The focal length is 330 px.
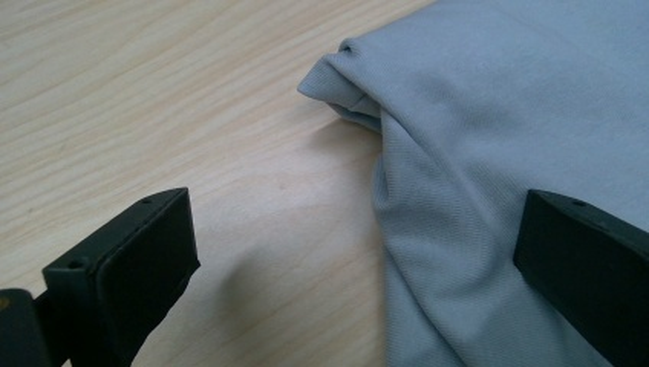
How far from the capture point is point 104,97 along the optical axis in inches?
5.70

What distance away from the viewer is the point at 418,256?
8.8 cm

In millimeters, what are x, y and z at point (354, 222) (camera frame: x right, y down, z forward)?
(10, 13, 109)

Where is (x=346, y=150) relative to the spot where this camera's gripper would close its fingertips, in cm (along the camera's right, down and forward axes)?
(-0.2, -1.9, 0.7)

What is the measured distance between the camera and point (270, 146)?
0.125m

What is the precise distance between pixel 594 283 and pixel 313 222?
74 millimetres

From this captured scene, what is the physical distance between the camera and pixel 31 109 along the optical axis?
14.6 centimetres

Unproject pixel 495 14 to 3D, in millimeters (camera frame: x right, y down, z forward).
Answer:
(63, -62, 122)

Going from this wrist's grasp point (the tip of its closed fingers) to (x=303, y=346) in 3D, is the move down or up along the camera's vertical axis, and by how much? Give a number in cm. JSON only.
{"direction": "down", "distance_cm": 3.9}

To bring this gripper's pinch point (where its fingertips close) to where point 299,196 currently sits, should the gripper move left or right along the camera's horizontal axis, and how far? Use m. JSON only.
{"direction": "left", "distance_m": 0.018}

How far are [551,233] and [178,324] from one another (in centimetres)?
10.5

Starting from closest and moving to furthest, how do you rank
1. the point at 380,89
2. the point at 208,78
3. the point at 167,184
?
the point at 380,89
the point at 167,184
the point at 208,78

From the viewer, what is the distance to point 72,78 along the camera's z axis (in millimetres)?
152

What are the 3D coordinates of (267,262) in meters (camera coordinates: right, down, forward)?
(-0.018, 0.025, 0.107)

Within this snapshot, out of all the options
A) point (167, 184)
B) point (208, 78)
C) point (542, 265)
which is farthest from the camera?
point (208, 78)

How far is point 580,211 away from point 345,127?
0.250 feet

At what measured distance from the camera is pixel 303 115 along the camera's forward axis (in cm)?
12.9

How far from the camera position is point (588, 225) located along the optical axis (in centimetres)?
6.8

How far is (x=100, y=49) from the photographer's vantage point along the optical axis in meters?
0.158

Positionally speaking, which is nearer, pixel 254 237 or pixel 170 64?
pixel 254 237

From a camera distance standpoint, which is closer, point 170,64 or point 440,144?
point 440,144

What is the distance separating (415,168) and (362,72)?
35mm

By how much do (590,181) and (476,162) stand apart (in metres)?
0.032

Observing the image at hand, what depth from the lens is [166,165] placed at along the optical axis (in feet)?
0.413

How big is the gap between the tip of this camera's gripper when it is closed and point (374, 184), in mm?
12

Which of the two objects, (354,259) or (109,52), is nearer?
(354,259)

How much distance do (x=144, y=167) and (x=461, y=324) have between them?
11.9 cm
